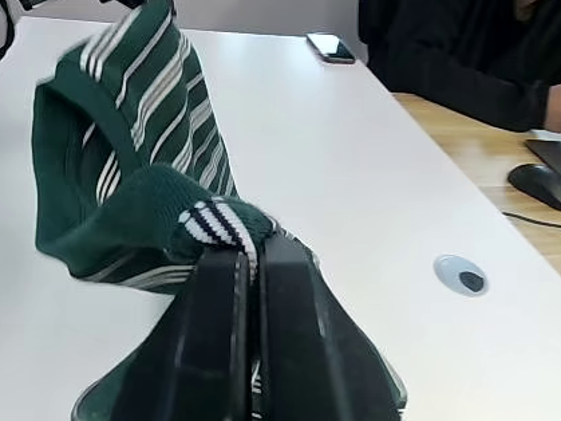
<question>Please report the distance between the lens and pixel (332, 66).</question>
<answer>94.8 centimetres</answer>
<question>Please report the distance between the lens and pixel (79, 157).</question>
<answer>15.4 centimetres</answer>
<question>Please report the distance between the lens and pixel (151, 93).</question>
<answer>16.7 centimetres</answer>
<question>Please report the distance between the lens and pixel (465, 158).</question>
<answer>73.9 centimetres</answer>
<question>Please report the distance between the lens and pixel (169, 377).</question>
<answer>5.8 centimetres</answer>
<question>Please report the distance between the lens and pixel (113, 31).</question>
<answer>16.1 centimetres</answer>
